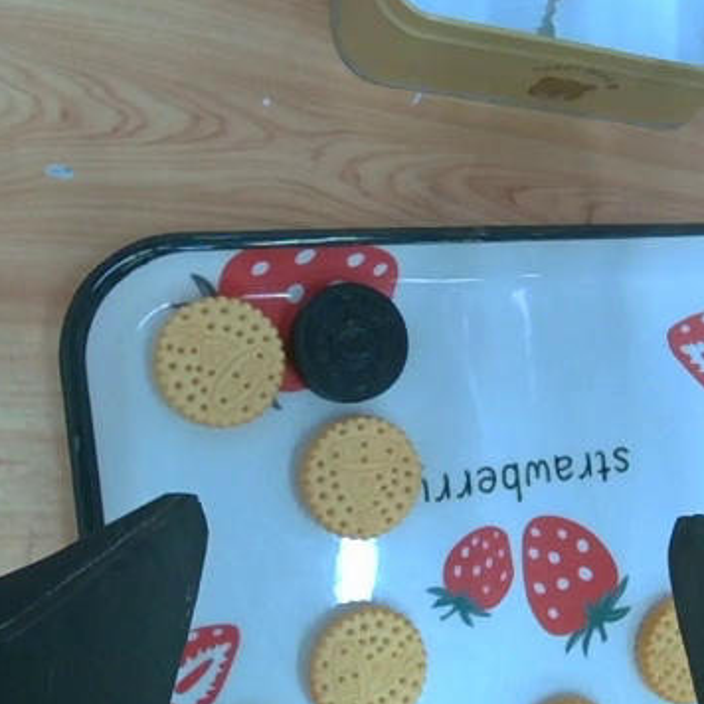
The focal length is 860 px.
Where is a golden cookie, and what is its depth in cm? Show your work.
Position in the image: (220, 362)
Opposite edges: (218, 297), (218, 426)
Size in pixels = 426 - 297 = 129 px
Physical size ≈ 4.7 cm
Depth = focal length × physical size / size in pixels = 860 × 4.7 / 129 = 31.3 cm
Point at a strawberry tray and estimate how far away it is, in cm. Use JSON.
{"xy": [616, 398], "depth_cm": 38.8}
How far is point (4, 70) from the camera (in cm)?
29.9
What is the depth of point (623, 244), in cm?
38.9
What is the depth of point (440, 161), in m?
0.36
